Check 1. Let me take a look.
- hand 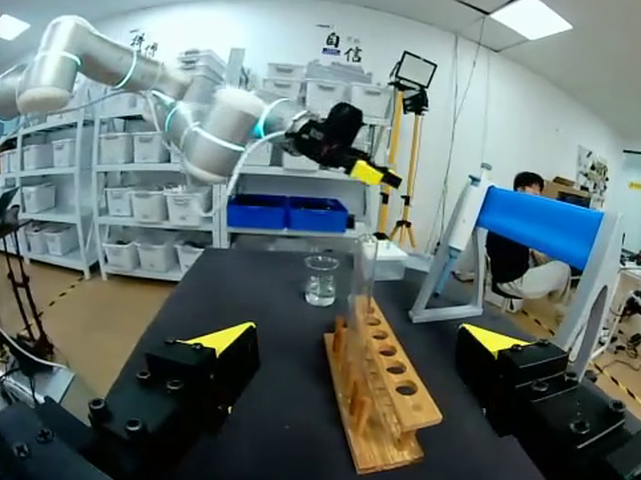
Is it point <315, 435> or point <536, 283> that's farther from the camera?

Point <536, 283> is farther.

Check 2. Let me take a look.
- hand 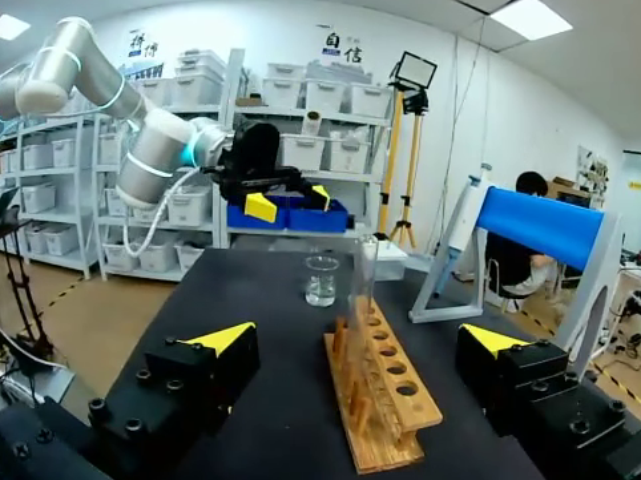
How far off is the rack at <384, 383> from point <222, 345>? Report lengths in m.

My estimate is 0.20 metres.

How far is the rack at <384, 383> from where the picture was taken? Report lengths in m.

Looks like 0.23 metres.

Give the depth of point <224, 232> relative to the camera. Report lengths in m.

I'd estimate 1.94 metres.

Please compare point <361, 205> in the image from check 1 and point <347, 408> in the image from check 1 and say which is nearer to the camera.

Point <347, 408> in the image from check 1 is closer.

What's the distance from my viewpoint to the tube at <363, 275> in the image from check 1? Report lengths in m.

Close to 0.26 metres.

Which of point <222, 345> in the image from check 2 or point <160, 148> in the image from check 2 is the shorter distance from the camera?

It's point <222, 345> in the image from check 2.

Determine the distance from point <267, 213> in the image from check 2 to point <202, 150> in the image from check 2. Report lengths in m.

I get 0.23 metres.

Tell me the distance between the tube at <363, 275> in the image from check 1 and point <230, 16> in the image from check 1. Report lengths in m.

roughly 2.83 metres

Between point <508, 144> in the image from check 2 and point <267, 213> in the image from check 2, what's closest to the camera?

Pretty sure it's point <267, 213> in the image from check 2.

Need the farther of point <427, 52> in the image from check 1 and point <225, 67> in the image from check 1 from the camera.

Point <427, 52> in the image from check 1 is deeper.

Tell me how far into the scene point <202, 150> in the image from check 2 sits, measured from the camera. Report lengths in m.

Looks like 0.44 metres.

